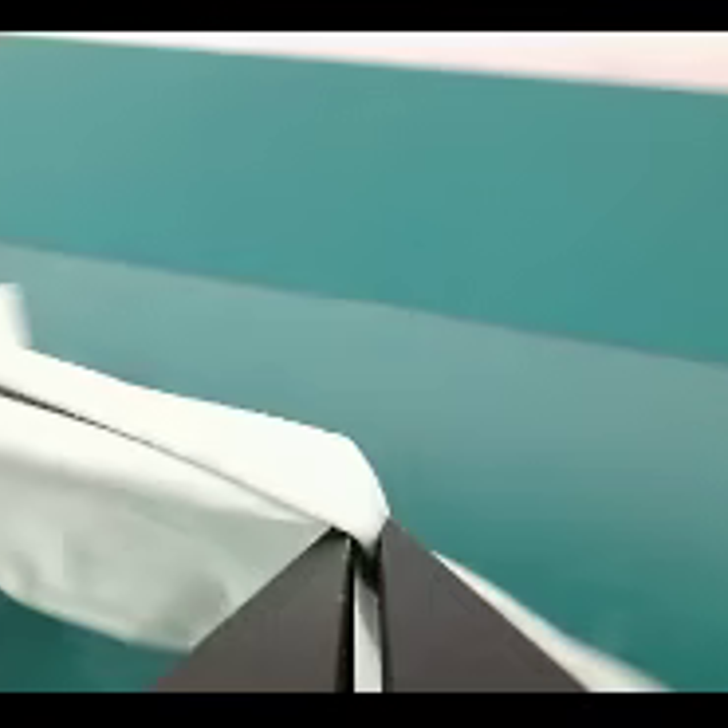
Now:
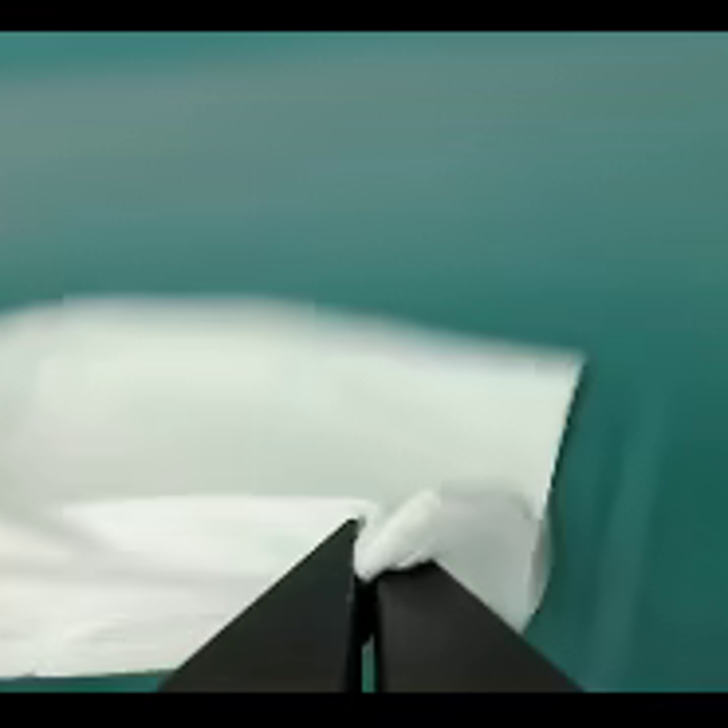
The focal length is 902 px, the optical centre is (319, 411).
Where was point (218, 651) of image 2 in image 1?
on the gripper
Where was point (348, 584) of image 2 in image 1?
on the gripper
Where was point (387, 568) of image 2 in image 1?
on the gripper
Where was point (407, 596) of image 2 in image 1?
on the gripper
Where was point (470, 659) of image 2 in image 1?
on the gripper
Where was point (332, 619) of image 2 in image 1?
on the gripper
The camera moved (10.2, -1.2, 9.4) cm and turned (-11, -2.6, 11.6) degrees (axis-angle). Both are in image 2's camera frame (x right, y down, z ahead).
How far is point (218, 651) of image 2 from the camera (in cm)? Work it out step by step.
Match in image 1: it moves with the camera, so can't triangulate
Depth by eye ≈ 11.4 cm
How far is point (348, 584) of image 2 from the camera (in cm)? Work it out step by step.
Match in image 1: it moves with the camera, so can't triangulate
Depth by eye ≈ 13.9 cm
